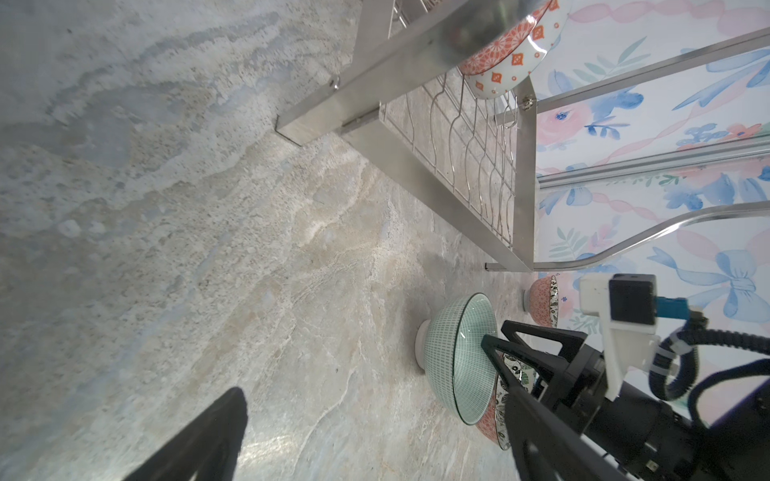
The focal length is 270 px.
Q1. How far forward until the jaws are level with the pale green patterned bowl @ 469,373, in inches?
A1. 5.6in

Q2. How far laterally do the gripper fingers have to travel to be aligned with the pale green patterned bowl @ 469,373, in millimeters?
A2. right 101mm

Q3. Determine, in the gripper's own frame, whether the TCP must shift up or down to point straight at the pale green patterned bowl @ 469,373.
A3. down

